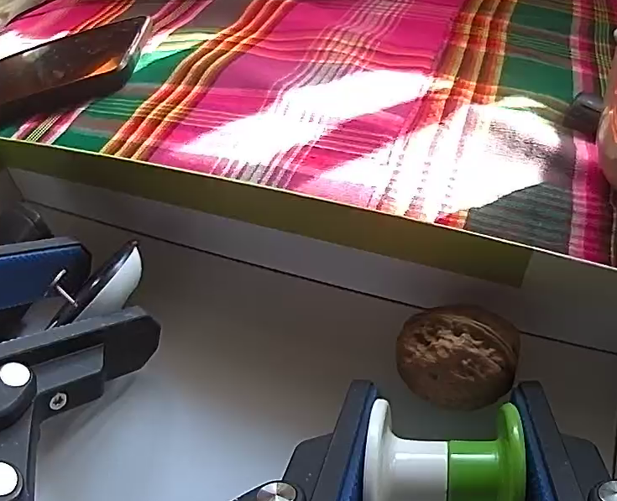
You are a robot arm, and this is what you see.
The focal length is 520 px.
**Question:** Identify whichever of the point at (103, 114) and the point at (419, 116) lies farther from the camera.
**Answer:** The point at (103, 114).

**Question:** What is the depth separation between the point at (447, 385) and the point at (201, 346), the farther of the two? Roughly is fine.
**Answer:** 4cm.

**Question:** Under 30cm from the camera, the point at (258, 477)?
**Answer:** Yes.

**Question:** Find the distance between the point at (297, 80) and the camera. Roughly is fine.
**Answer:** 23cm.

